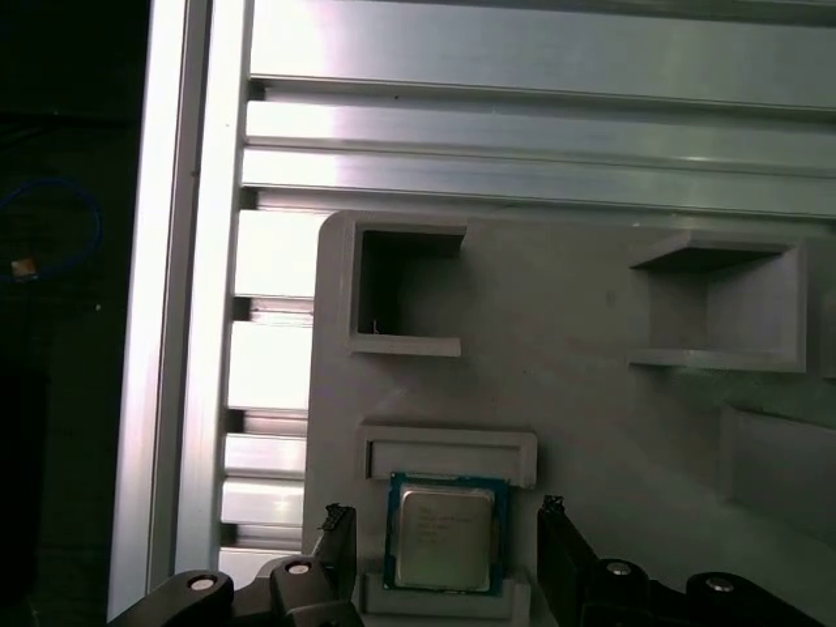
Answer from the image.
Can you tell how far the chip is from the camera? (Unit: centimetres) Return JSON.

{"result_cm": 16.1}

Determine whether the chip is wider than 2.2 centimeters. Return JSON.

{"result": true}

